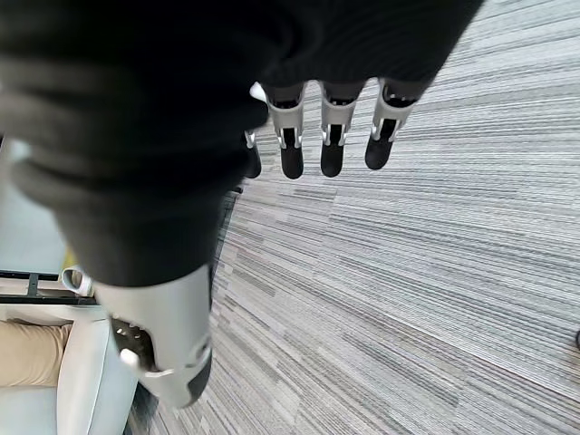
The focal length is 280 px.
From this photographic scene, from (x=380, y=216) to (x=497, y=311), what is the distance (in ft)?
1.007

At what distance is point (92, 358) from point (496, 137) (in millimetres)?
1520

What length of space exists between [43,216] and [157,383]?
1.298 metres

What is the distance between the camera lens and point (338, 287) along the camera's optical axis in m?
0.760

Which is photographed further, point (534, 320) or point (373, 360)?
point (373, 360)

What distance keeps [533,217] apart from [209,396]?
110.9 centimetres

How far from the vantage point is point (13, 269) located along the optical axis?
103.5 cm

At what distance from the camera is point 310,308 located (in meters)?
0.813

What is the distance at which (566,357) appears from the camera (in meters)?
0.423

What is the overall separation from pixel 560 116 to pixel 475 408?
20.96 inches

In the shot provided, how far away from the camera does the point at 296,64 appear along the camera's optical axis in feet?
0.221

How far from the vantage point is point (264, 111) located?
63 mm

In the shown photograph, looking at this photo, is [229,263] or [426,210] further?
[229,263]

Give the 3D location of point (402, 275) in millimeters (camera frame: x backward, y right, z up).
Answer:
(-643, 284, -100)

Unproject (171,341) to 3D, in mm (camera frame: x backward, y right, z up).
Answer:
(-70, -26, -27)

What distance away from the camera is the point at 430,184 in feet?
2.102

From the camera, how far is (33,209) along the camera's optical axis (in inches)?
41.13

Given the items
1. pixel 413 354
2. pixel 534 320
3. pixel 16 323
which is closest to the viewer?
pixel 534 320

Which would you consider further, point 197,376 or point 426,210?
point 426,210

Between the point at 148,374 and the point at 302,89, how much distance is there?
11.0 centimetres

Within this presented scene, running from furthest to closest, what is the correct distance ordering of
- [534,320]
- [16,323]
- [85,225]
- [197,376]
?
[16,323], [534,320], [197,376], [85,225]

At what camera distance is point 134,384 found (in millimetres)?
1375

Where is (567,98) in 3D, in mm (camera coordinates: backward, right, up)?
(-489, 510, 232)
